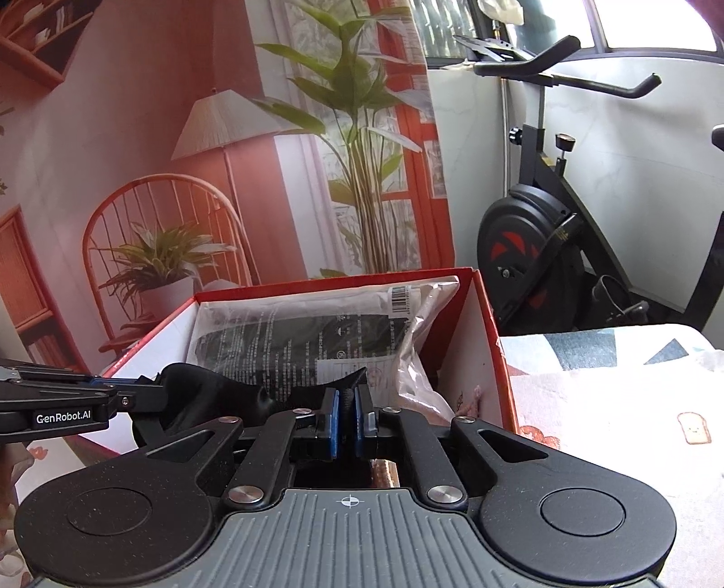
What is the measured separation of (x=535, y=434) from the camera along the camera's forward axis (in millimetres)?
257

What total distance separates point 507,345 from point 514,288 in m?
0.687

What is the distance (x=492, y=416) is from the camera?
0.498 feet

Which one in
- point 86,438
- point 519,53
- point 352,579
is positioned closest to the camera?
point 352,579

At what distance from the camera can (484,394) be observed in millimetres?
176

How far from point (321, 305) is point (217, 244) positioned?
52.7 cm

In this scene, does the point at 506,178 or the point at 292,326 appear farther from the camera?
the point at 506,178

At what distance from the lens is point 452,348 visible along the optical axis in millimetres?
293

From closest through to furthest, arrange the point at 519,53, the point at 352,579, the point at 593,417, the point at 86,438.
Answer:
1. the point at 352,579
2. the point at 86,438
3. the point at 593,417
4. the point at 519,53

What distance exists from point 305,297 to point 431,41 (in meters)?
1.464

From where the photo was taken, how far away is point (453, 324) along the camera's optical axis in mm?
304

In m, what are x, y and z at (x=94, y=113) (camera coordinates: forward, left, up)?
(0.490, 0.560, 0.453)

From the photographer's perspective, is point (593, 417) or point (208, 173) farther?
point (208, 173)

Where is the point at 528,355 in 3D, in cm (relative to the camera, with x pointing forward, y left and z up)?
(36.1, -21.9, -4.7)

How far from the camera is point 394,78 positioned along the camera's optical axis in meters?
0.638

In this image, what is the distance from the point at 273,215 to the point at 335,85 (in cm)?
33.2

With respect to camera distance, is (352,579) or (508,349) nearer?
(352,579)

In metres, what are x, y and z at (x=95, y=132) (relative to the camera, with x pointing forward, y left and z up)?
(0.512, 0.558, 0.409)

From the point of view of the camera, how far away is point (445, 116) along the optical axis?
1010 mm

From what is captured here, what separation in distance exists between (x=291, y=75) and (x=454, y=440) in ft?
2.507

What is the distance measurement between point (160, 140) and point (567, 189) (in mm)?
967

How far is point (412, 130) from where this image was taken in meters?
0.705

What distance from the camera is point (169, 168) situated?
60.8 cm
